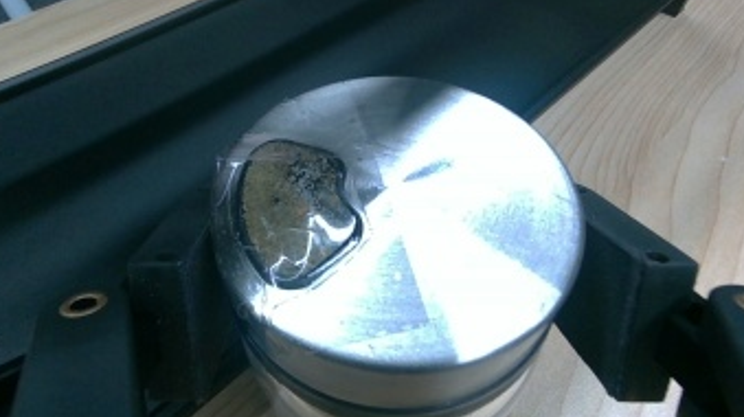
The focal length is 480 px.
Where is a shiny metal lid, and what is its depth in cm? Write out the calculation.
Position in the image: (398, 222)
Endpoints: (216, 244), (580, 244)
Apparent size = 580 − 216 = 364 px
Physical size ≈ 5.7 cm
Depth = focal length × physical size / apparent size = 480 × 5.7 / 364 = 7.5 cm
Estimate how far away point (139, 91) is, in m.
0.220
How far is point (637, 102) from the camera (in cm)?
22.0
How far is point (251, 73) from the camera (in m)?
0.226
